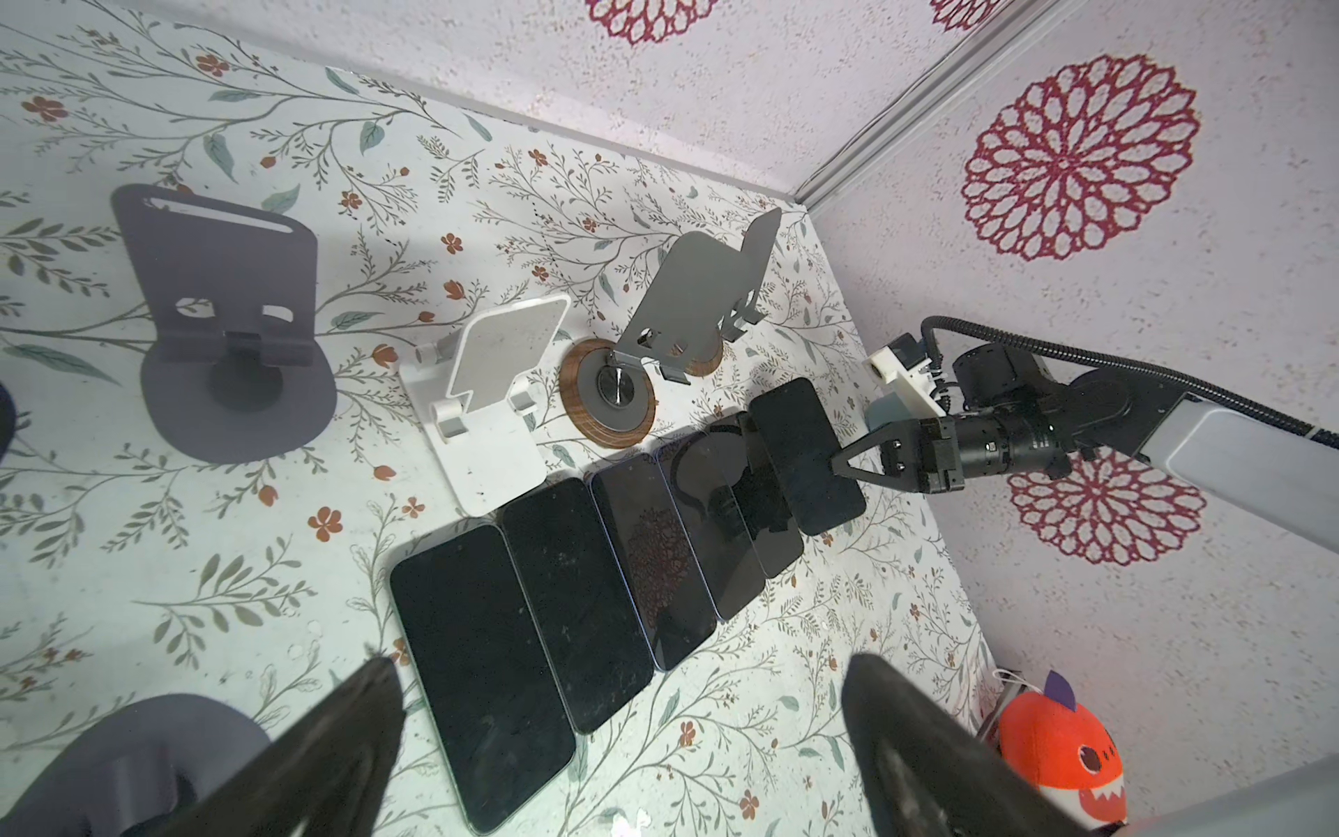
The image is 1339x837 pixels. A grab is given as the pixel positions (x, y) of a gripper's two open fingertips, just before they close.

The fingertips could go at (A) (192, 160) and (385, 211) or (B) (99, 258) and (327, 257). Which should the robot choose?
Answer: B

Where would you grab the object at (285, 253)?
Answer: [[106, 246], [328, 286]]

